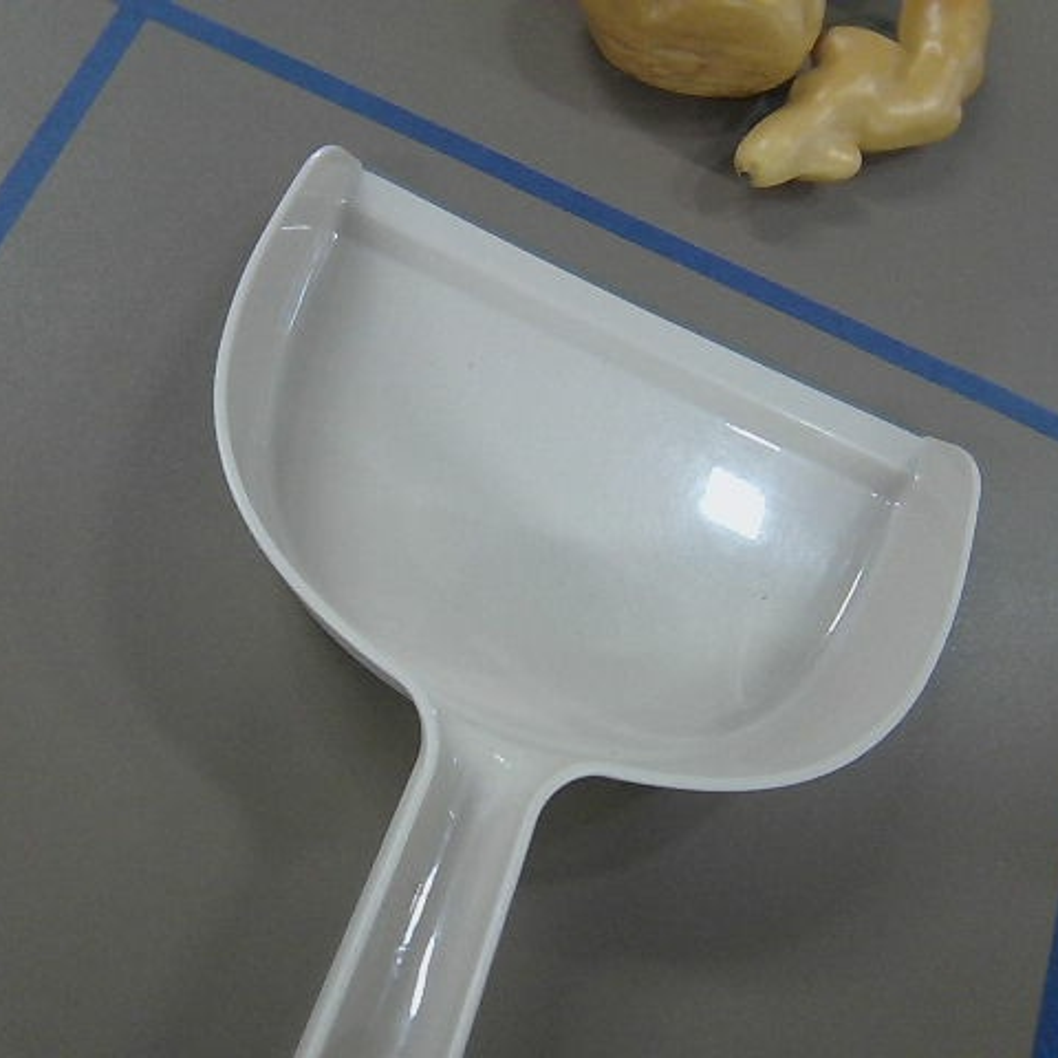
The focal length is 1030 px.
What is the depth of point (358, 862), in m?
0.29
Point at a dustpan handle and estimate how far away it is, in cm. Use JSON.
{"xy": [402, 990], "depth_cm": 21.6}
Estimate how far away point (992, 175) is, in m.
0.40
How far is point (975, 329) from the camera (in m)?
0.38
